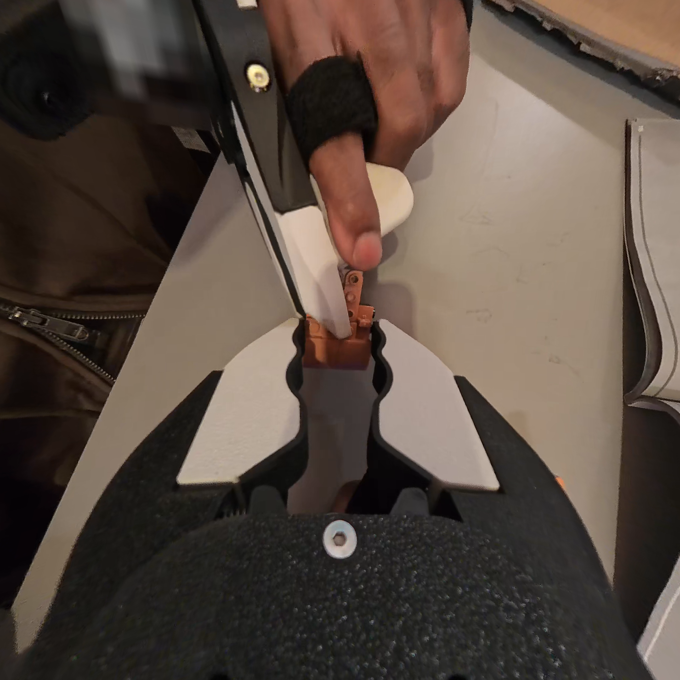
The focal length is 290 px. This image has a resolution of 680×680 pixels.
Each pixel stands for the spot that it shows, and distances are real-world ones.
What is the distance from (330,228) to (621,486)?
206 millimetres

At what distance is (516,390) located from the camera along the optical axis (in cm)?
17.3

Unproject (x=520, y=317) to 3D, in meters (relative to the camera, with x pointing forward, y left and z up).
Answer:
(0.180, -0.114, 0.014)

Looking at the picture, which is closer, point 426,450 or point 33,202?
point 426,450

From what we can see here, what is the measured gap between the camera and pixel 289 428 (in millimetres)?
74

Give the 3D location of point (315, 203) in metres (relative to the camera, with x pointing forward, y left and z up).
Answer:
(0.101, 0.009, 0.048)

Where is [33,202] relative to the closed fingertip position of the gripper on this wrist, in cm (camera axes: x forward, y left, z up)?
(2.2, 17.9, 7.2)

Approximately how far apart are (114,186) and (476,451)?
0.275 meters

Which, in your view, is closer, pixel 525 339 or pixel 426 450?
pixel 426 450

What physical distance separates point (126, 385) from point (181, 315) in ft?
0.209

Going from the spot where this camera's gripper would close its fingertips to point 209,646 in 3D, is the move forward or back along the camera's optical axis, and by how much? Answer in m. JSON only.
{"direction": "back", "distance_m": 0.106}

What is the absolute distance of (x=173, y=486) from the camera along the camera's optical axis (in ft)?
0.201

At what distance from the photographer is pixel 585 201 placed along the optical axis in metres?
0.187

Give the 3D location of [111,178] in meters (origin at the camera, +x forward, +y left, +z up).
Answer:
(0.203, 0.163, 0.115)

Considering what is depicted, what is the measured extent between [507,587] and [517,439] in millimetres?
37

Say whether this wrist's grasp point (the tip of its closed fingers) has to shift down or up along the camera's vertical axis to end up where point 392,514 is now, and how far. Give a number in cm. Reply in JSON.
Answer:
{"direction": "down", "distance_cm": 4.4}

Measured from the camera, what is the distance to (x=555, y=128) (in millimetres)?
199

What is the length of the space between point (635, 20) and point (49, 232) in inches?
16.57

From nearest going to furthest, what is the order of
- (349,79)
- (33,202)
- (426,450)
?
(426,450)
(349,79)
(33,202)

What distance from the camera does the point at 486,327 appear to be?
0.597 ft

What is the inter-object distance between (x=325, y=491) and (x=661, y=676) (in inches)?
6.89

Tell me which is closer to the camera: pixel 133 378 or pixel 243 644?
pixel 243 644

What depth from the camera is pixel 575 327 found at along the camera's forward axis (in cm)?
17.5

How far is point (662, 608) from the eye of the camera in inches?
5.01

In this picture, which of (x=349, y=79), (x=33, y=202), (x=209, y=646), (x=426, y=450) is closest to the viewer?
(x=209, y=646)

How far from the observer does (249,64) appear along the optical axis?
83 mm

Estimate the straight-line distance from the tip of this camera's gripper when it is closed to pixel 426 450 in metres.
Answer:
0.085
